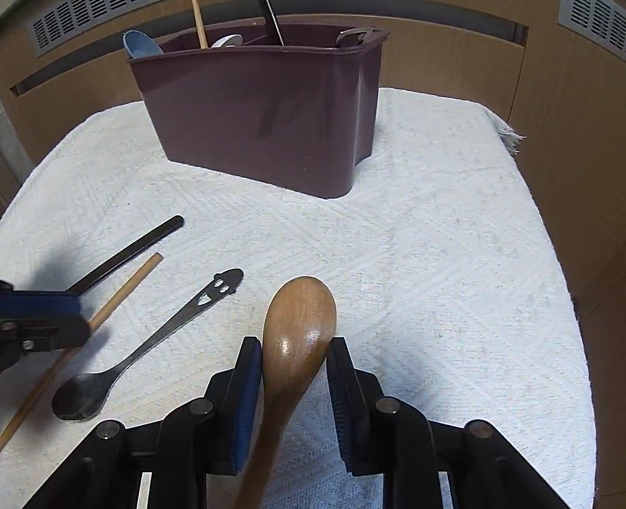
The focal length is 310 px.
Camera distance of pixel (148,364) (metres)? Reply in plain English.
The distance between the lens and pixel (148,364) is 0.140m.
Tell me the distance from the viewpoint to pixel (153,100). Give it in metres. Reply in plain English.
The z-distance from the camera to pixel (153,100) is 0.203m.
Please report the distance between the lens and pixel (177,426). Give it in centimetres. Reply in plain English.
From the viewpoint of this photo, pixel (177,426) is 6.3cm away.
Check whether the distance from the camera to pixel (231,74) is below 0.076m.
No.
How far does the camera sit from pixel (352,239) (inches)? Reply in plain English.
Seen from the camera, pixel (352,239) lies at a depth of 7.4in.
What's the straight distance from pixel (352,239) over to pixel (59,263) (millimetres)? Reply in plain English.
Measured in 3D, the distance from pixel (352,239) to pixel (59,263) is 220mm.
